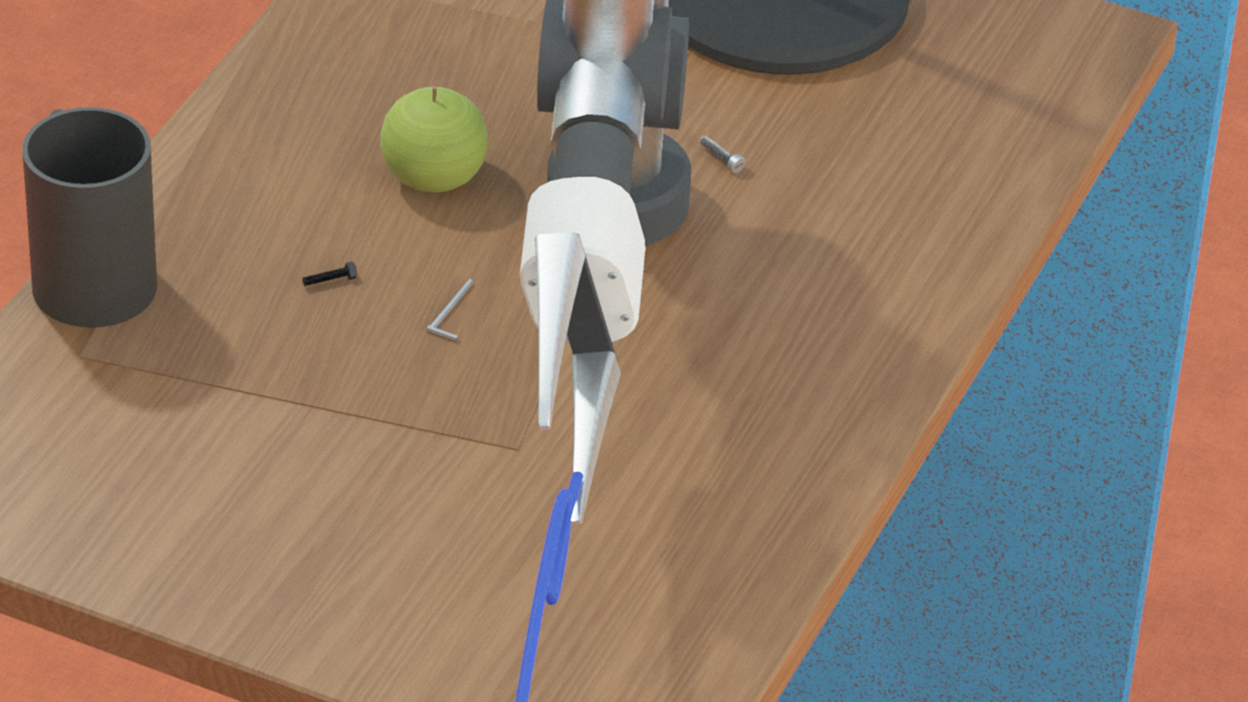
From the lens, the bolt at pixel (731, 160) is about 2.72 m away.
From the lens, the mug at pixel (90, 216) is about 2.55 m away.
From the lens, the spot at pixel (635, 270) is about 2.44 m away.
From the lens, the spot at pixel (924, 43) is about 2.84 m away.
From the lens, the spot at pixel (229, 270) is about 2.64 m away.
